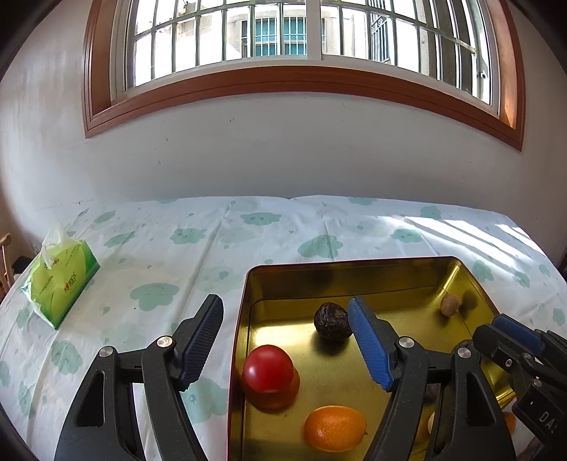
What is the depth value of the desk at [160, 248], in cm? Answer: 29.4 cm
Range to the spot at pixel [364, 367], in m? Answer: 0.155 m
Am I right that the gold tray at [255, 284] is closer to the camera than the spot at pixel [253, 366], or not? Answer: no
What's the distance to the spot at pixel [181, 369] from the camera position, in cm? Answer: 6.2 cm
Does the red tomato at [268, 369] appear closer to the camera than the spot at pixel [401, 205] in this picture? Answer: yes
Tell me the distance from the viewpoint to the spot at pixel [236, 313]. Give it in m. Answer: 0.206 m
